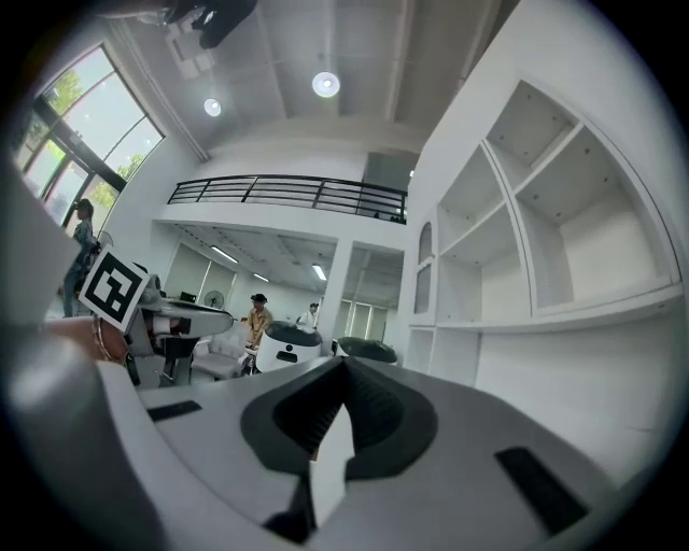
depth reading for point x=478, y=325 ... 0.37 m
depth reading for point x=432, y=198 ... 1.50 m
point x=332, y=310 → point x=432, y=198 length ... 1.77 m
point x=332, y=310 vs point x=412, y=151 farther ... point x=412, y=151
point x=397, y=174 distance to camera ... 3.49 m
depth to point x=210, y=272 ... 5.45 m
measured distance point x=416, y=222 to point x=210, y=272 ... 7.41 m
